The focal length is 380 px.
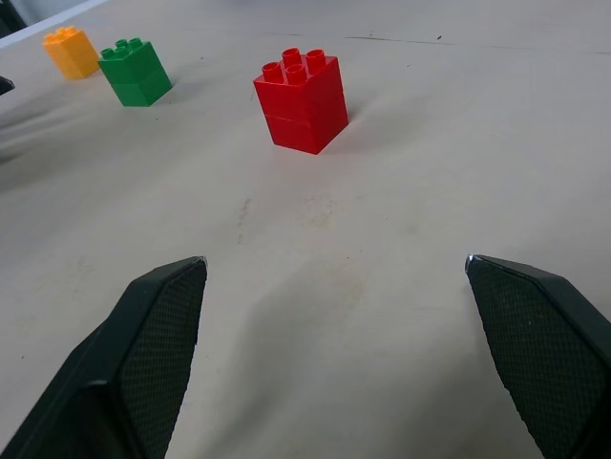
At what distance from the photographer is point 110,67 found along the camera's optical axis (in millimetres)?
270

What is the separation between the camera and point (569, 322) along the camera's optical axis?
0.064 meters

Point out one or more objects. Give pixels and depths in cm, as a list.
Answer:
- red cube (300, 100): 17.2 cm

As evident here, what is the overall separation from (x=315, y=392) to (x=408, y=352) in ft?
0.093

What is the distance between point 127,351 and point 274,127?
0.500 ft

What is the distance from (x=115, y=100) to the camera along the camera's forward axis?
313 millimetres

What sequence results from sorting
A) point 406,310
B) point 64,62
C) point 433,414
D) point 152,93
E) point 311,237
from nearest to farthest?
point 433,414 < point 406,310 < point 311,237 < point 152,93 < point 64,62

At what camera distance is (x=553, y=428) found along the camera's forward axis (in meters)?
0.067

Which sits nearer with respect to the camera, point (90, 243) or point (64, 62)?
point (90, 243)

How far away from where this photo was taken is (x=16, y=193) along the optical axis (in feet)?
0.778

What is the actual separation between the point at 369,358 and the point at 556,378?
1.96 inches

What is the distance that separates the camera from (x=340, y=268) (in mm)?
133

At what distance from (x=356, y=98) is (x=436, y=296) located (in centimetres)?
13.7

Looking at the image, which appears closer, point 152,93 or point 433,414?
point 433,414

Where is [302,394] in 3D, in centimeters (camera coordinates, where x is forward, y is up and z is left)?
(10.5, -4.6, 0.0)

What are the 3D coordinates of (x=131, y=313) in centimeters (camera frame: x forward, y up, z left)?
(6.7, -1.5, 3.1)

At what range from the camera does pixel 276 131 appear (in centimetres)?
19.4

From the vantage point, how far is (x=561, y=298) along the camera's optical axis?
6.9 centimetres
